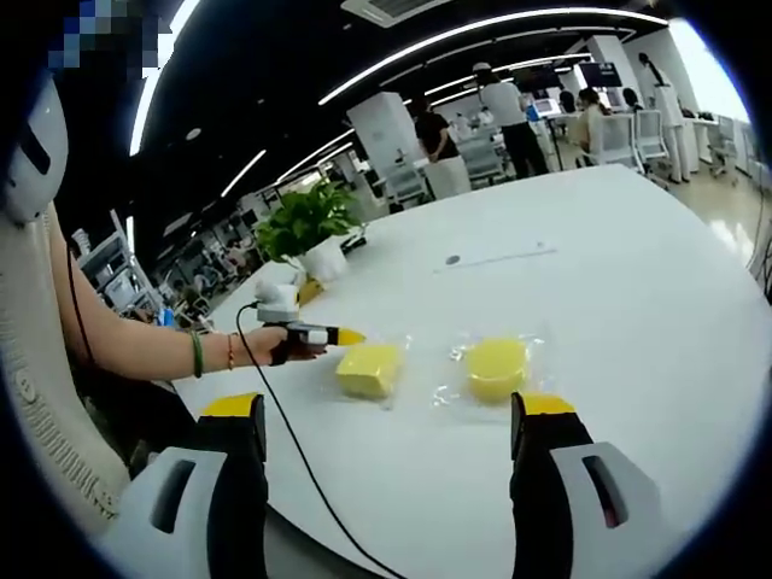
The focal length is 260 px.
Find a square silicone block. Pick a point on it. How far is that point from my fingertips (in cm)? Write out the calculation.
Where the fingertips would meet: at (409, 389), depth ≈ 12.8 cm
Square silicone block: at (369, 369), depth ≈ 34.7 cm
Forward = object depth - fingertip depth = 34.7 - 12.8 = 21.9 cm
Right of the fingertips ≈ -3.7 cm
Down from the fingertips ≈ 6.4 cm
Total distance = sqrt(forward^2 + right^2 + down^2) = sqrt(21.9^2 + (-3.7)^2 + 6.4^2) = 23.1 cm
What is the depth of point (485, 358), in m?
0.277
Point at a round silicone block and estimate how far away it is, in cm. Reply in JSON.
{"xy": [496, 366], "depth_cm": 26.0}
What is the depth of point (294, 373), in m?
0.487
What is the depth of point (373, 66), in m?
2.841
